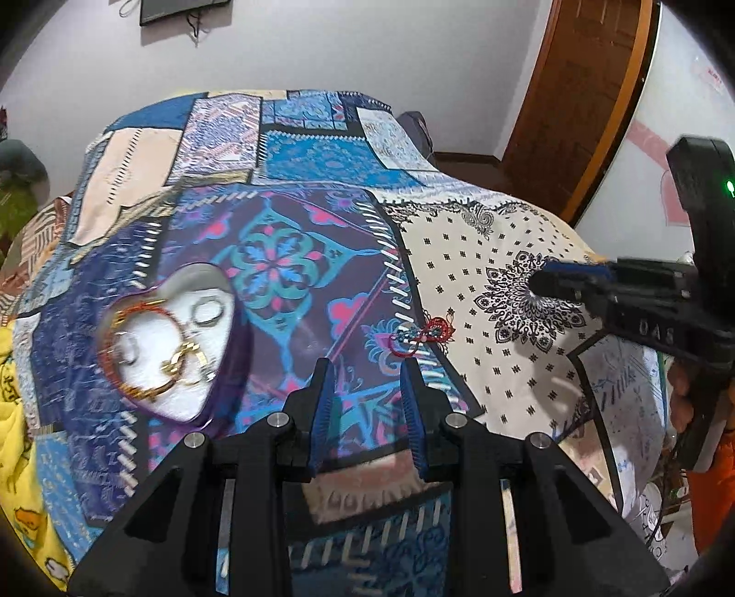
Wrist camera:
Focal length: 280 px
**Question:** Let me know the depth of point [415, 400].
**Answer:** 9.4 cm

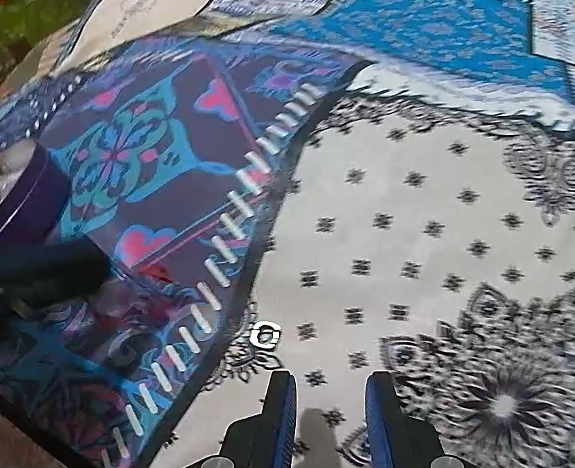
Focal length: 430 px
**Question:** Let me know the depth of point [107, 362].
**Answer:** 16.1 cm

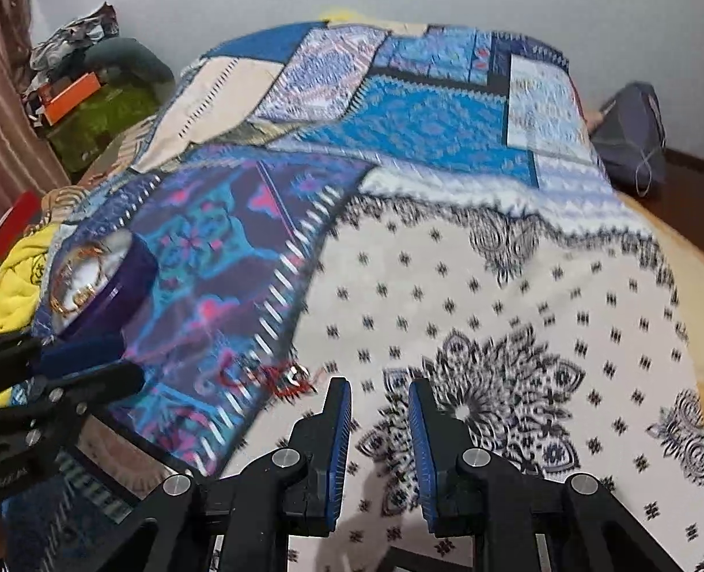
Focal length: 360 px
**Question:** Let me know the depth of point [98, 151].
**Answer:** 123.0 cm

